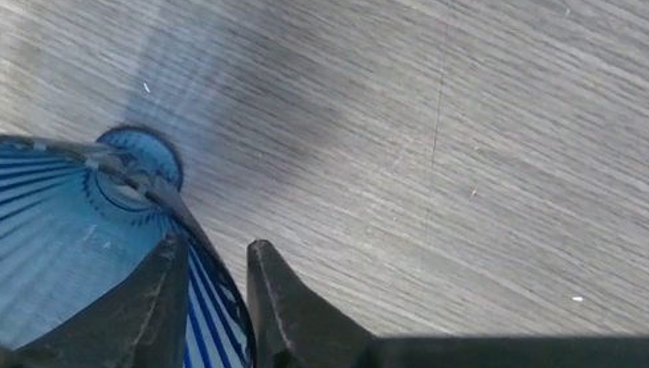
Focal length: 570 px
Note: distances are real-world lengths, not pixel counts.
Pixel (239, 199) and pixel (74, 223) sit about 0.059 m from each other.
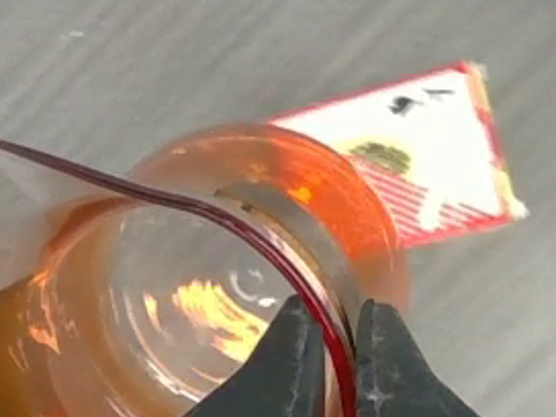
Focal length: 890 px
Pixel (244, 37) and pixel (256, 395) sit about 0.313 m from each other.
